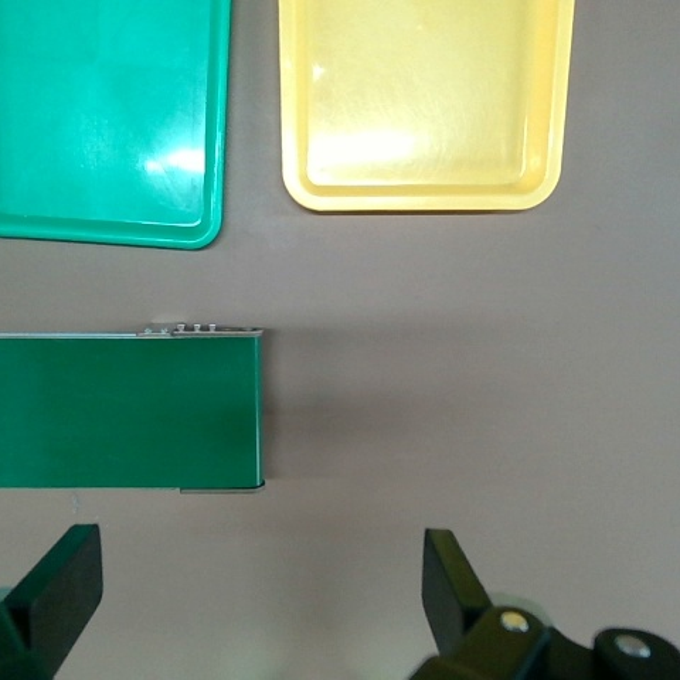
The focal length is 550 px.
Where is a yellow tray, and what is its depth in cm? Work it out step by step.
Location: (421, 101)
Endpoints: (281, 106), (565, 106)
Span in the image = 565 - 281 = 284 px
Physical span ≈ 26.7 cm
Distance from the camera = focal length × physical span / span in the image = 550 × 26.7 / 284 = 51.7 cm
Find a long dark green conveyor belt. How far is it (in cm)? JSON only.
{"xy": [54, 411], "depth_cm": 51.5}
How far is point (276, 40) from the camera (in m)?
0.518
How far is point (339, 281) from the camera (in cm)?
56.3
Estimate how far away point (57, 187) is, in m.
0.541
